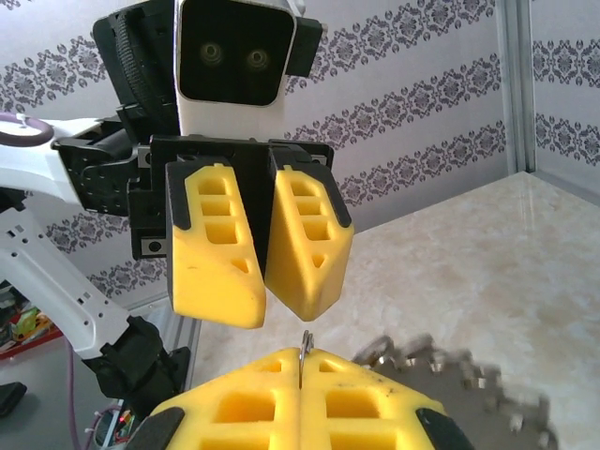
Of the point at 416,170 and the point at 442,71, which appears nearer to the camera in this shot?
the point at 442,71

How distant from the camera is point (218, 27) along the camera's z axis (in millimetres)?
138

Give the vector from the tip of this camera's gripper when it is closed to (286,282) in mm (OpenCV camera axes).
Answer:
(-6, -15, 47)

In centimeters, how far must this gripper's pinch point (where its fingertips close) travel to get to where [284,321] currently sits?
53.5

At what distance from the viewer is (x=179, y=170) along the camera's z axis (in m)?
0.139

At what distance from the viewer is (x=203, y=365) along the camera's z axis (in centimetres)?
59.1

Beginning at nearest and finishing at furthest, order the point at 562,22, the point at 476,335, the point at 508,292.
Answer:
the point at 476,335 → the point at 508,292 → the point at 562,22

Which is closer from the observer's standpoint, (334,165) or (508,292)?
(508,292)

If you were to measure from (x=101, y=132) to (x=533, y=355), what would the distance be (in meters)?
0.494

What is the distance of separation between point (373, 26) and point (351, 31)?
4.1cm

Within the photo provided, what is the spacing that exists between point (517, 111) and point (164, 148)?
0.784m

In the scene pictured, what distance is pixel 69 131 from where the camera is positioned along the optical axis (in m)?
0.287

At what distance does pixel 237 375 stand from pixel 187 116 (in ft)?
0.413

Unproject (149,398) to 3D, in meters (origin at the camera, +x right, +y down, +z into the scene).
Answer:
(-0.208, 0.234, 0.504)

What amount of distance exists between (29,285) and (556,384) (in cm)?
58.1

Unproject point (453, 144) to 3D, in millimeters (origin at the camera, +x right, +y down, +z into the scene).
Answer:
(319, -175, 765)

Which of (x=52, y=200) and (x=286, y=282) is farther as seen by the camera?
(x=52, y=200)

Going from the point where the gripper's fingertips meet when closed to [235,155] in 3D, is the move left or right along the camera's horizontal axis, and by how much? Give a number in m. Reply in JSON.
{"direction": "left", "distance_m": 0.029}

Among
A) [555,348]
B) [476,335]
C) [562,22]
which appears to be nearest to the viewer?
[555,348]

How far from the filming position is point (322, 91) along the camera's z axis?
68.7 cm

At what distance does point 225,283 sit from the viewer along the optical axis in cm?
11.2

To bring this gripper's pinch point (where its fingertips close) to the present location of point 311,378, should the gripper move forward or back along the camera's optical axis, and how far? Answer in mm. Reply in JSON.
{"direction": "back", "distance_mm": 19}

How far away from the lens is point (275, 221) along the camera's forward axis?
15.4cm

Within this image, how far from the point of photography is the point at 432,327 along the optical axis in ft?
1.646

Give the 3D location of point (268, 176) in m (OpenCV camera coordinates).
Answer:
(-0.015, -0.024, 0.171)

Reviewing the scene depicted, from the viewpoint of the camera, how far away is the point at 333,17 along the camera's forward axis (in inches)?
24.94

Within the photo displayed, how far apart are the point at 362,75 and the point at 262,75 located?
23.06 inches
